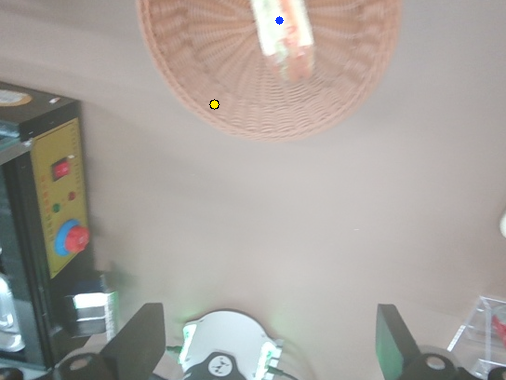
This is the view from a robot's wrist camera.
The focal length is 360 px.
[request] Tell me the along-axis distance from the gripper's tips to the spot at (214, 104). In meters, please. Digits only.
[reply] 0.330
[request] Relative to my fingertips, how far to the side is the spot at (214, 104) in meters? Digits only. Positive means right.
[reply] -0.098
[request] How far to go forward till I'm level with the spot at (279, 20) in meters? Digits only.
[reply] 0.225
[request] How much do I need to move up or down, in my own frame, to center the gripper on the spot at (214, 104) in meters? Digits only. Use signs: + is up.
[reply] 0.114
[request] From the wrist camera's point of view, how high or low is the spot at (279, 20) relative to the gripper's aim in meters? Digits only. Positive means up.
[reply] 0.187
